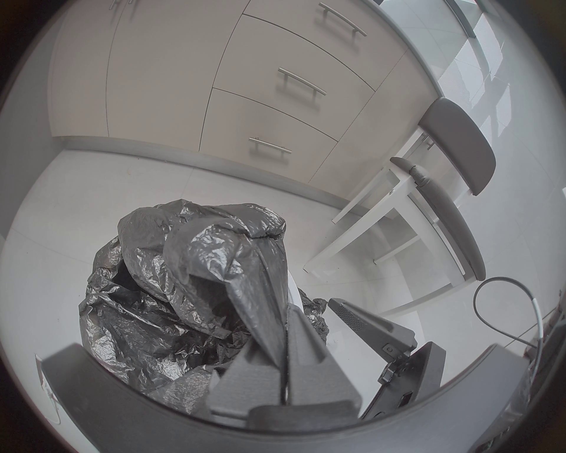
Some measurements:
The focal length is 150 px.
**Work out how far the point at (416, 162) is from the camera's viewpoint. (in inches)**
about 23.1 in

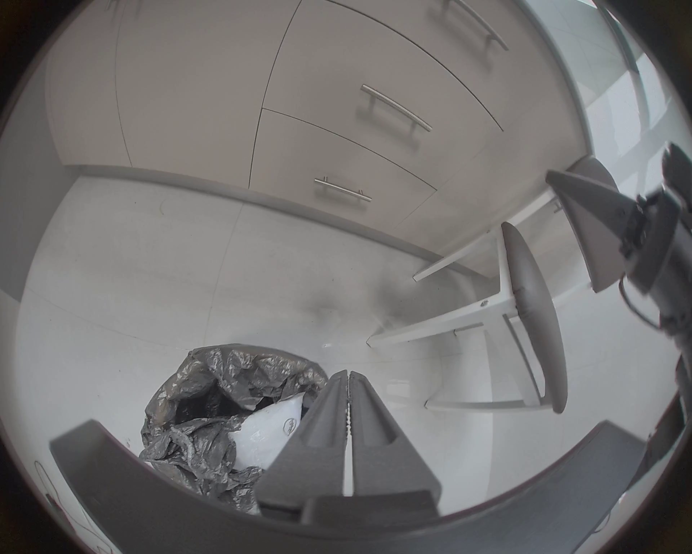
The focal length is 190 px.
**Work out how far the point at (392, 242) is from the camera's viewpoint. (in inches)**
about 30.1 in

